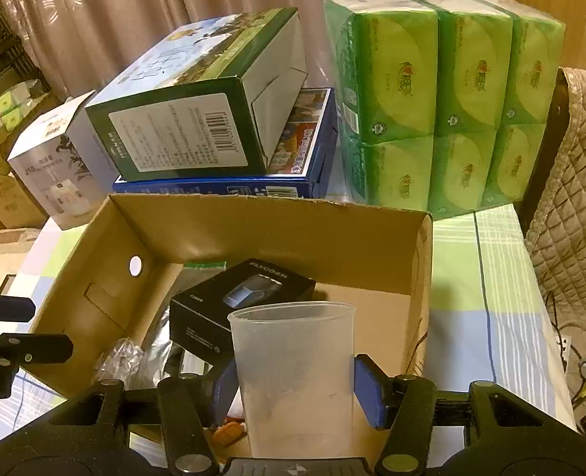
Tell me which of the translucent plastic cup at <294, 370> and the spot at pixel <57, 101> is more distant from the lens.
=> spot at pixel <57, 101>
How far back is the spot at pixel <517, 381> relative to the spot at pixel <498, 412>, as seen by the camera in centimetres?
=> 20.6
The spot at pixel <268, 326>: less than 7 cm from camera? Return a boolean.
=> False
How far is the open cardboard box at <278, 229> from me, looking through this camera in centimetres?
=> 33.2
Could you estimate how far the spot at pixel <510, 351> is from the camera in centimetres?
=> 29.9
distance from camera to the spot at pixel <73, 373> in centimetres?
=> 30.2
